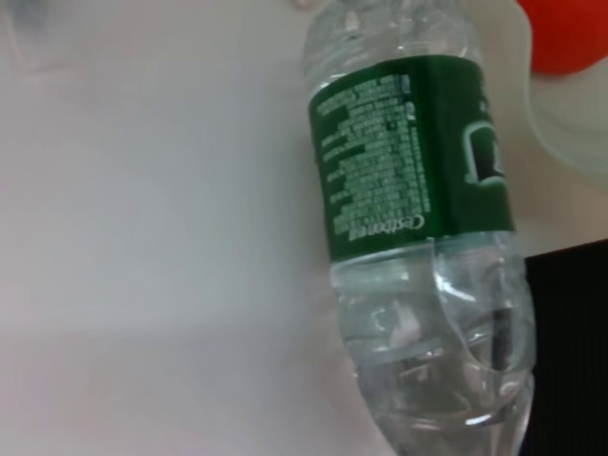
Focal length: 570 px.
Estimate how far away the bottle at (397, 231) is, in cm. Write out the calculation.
Actual span: about 5.4 cm
Edge pixels: (328, 244), (509, 212)
Span in pixels = sqrt((509 - 328)^2 + (244 - 212)^2) = 184 px
Distance from the camera = focal length * actual span / span in pixels = 570 * 5.4 / 184 = 16.7 cm
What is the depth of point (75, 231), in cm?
17.8
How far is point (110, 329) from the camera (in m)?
0.176
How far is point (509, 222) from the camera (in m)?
0.169
